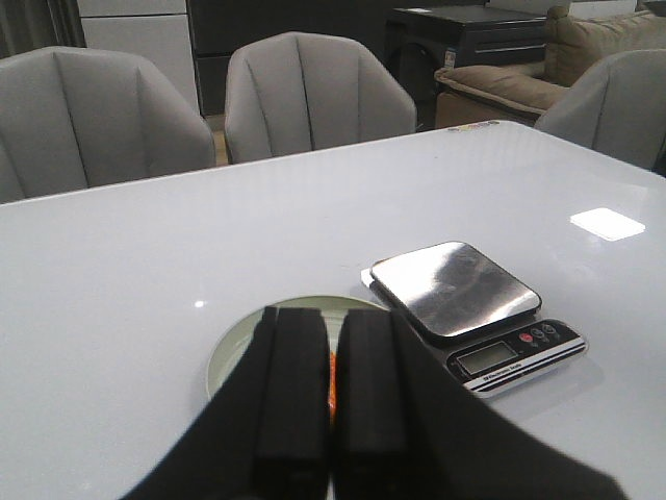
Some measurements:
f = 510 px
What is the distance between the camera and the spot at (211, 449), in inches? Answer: The spot at (211, 449) has a depth from the camera of 2.8 in.
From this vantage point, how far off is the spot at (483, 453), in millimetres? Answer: The distance between the lens and the spot at (483, 453) is 67 mm.
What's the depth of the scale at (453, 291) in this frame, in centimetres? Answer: From where the picture was taken, the scale at (453, 291) is about 52.6 cm away.
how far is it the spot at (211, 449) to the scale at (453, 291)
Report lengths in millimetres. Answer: The direct distance between the spot at (211, 449) and the scale at (453, 291) works out to 478 mm.
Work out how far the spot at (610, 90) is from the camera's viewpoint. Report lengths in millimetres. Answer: From where the picture was taken, the spot at (610, 90) is about 1088 mm away.
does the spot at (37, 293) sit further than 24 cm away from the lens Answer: Yes
